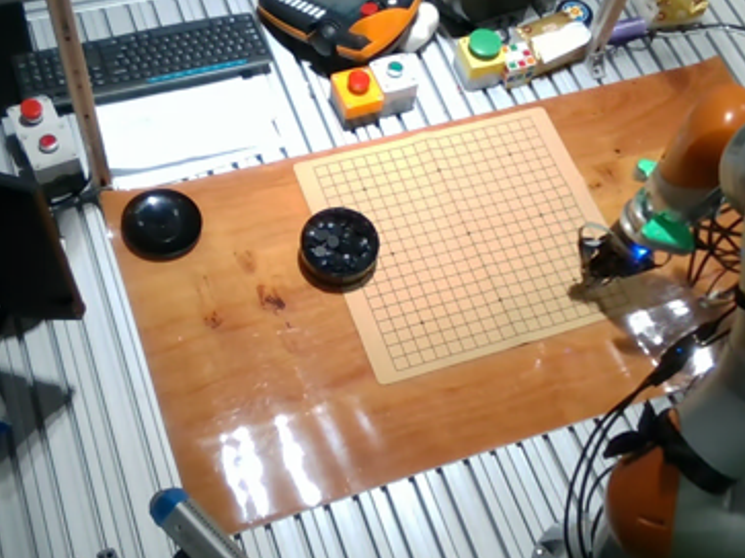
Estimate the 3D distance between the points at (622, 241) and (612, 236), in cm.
2.5
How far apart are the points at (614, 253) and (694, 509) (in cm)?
58.4
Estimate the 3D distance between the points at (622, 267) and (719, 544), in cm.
61.0
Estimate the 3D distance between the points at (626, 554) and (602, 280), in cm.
62.7
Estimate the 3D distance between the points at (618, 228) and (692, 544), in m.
0.587
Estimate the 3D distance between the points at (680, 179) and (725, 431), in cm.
44.2
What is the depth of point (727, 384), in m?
0.928
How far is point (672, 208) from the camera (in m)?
1.288
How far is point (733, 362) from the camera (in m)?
0.925
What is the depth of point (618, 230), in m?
1.412
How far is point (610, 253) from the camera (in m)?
1.456
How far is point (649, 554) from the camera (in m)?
0.982
